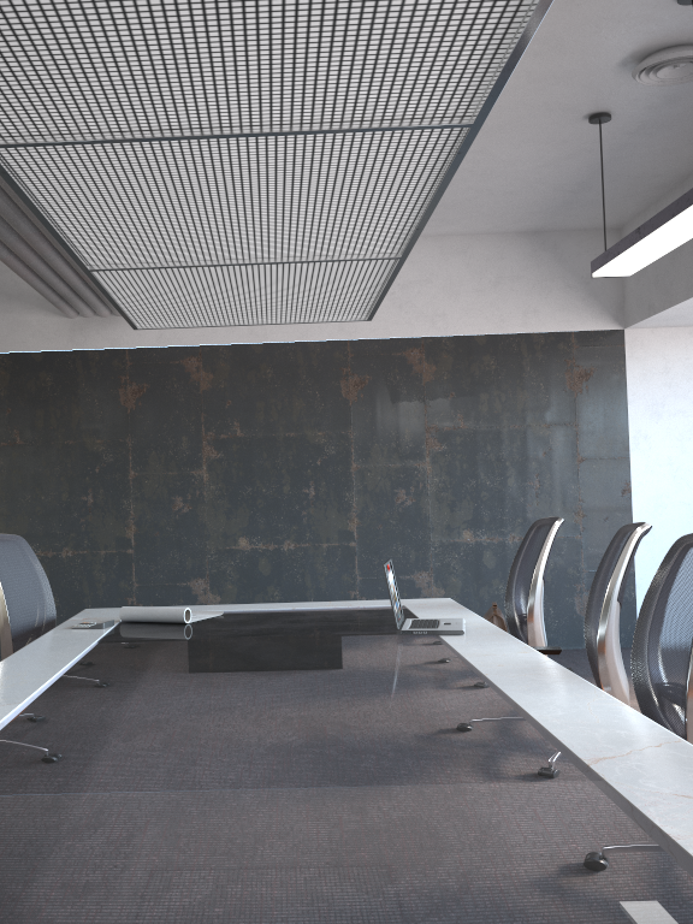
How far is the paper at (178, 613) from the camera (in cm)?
505.2
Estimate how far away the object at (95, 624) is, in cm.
478.6
